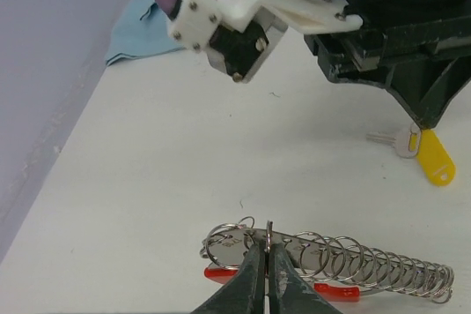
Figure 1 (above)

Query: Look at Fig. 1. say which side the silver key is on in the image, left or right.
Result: right
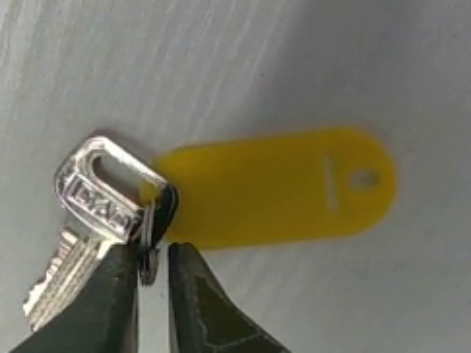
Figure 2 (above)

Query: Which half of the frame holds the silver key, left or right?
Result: left
